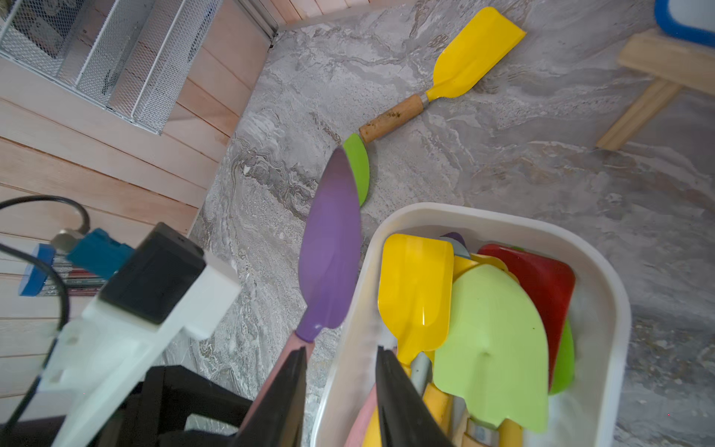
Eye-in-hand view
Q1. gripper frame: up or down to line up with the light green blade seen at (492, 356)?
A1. Down.

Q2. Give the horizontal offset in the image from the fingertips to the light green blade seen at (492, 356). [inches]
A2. 4.2 in right.

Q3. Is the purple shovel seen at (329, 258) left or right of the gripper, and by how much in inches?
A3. 0.4 in left.

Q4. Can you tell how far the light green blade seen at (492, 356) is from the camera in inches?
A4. 7.1 in.

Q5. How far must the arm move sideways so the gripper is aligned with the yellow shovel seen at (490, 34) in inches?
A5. 6.2 in right.

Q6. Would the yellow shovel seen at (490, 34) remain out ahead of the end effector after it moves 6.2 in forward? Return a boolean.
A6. True

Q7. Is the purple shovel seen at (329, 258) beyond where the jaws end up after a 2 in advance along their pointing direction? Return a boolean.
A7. True

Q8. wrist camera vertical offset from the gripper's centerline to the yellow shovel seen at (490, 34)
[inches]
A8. 5.3 in up.

